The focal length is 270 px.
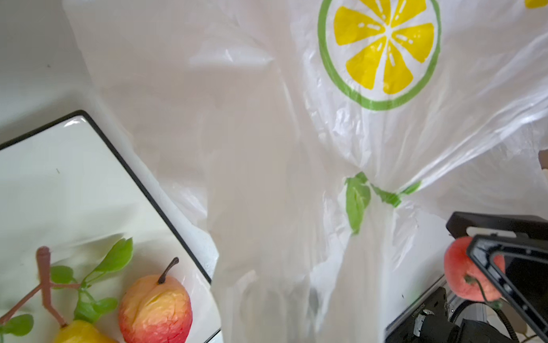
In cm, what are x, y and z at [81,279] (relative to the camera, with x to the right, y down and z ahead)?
(-14.6, 7.8, 23.2)

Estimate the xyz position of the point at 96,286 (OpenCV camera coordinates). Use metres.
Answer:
(-0.139, 0.085, 0.237)

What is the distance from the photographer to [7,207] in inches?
8.23

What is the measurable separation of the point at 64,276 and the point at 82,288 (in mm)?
27

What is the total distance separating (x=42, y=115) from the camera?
0.224 m

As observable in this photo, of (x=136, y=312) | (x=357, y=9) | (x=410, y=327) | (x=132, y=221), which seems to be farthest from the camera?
(x=410, y=327)

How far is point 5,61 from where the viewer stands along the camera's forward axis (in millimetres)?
214

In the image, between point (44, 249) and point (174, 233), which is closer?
point (44, 249)

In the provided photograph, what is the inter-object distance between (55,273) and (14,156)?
0.269ft

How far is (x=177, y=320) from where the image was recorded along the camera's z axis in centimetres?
21.8

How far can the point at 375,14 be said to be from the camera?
0.317 ft

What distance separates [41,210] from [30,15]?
0.135 m

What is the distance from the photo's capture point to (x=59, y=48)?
0.744 ft

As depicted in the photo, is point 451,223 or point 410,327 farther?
point 410,327

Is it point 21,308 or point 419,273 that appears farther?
point 419,273

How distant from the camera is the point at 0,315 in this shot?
212 mm

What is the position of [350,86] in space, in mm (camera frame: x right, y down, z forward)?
(32, -34, 106)

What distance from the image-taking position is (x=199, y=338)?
0.275m

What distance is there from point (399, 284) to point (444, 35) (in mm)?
455

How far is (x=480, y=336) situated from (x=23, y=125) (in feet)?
1.920

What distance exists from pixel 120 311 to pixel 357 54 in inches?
9.31

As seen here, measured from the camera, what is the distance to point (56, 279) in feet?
0.720

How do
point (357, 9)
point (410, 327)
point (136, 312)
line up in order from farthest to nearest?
1. point (410, 327)
2. point (136, 312)
3. point (357, 9)
